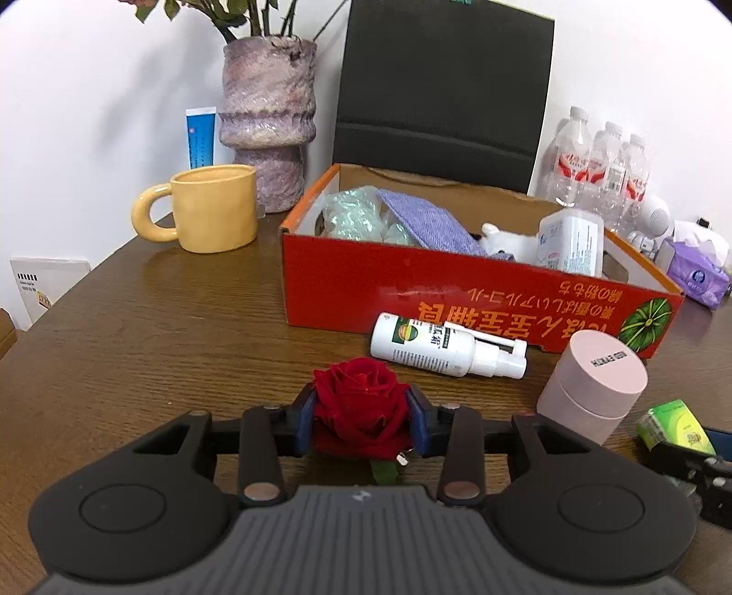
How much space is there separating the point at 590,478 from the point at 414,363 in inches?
5.94

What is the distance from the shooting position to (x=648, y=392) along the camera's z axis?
0.202 metres

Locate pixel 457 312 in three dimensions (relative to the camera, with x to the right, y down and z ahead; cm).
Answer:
(6.2, 0.3, 22.1)

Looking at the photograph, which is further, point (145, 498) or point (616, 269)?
point (616, 269)

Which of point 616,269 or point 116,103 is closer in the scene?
point 616,269

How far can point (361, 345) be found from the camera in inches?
9.00

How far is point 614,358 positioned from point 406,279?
136 millimetres

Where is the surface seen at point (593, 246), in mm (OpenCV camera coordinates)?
(176, -47, 216)

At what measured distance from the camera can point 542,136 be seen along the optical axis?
0.461 m

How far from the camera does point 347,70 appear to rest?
33.1 cm

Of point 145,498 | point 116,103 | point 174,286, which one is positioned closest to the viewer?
point 145,498

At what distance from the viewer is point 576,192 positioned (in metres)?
0.451

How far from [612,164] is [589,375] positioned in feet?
1.618

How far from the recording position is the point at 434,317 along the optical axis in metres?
0.225

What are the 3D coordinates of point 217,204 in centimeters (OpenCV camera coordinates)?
(-14.4, -10.1, 30.4)

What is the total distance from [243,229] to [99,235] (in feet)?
1.705

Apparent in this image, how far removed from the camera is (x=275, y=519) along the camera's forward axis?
0.050 metres

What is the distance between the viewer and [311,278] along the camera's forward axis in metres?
0.213

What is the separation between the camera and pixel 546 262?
24.7 cm

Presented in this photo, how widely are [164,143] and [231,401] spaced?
0.539 metres

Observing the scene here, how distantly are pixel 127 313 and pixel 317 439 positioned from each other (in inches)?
8.15

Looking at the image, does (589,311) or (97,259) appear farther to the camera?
(97,259)

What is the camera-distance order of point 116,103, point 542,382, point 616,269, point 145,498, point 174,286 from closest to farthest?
point 145,498
point 542,382
point 174,286
point 616,269
point 116,103
